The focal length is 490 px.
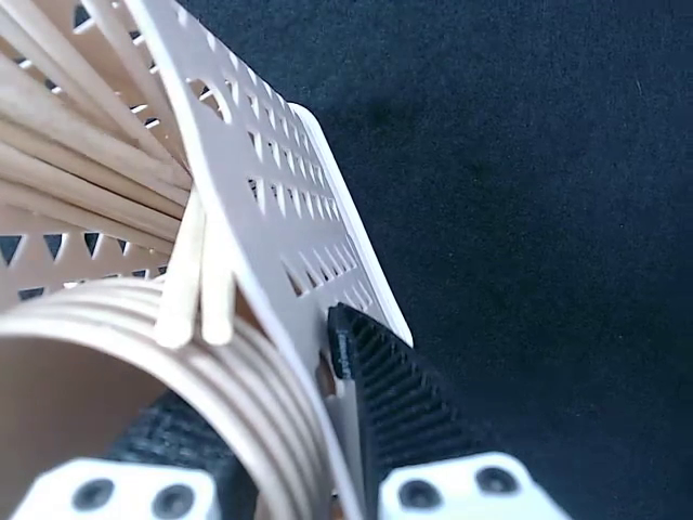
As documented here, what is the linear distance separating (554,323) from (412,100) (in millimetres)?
112

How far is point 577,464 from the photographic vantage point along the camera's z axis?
0.216 m

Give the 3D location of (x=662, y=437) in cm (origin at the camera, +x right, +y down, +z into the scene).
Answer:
(13.8, 7.9, 21.1)

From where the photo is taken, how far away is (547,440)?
0.707ft

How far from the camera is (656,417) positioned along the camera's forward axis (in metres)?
0.211

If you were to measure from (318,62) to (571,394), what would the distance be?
0.178 meters

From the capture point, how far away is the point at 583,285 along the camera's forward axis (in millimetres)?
207

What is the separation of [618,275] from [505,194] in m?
0.058

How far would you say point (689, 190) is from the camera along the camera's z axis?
0.650ft

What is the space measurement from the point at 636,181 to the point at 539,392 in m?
0.096

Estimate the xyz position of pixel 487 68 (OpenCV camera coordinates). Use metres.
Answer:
(0.060, -0.075, 0.200)

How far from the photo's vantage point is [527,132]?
0.661ft

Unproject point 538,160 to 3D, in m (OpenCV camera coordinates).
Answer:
(0.081, -0.038, 0.202)

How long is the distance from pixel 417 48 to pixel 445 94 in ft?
0.072

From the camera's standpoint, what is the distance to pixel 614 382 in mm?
211

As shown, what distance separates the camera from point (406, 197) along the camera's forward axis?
8.23 inches

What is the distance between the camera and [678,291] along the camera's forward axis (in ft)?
0.668

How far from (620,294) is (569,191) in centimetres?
4.8
